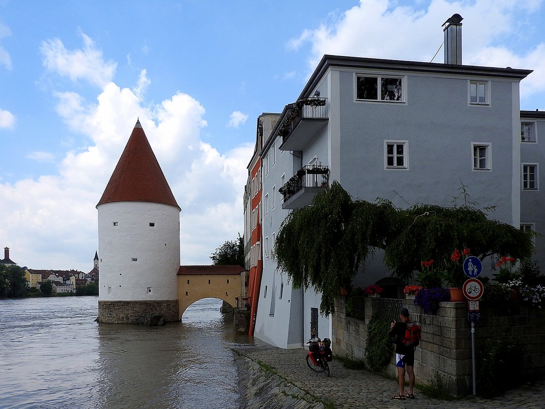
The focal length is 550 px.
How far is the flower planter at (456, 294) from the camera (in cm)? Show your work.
Endpoints: (450, 299), (465, 299)
Actual size ≈ 25.7 cm
Size in pixels = 465 − 450 = 15 px
Depth = focal length × actual size / size in pixels = 550 × 25.7 / 15 = 942.3 cm
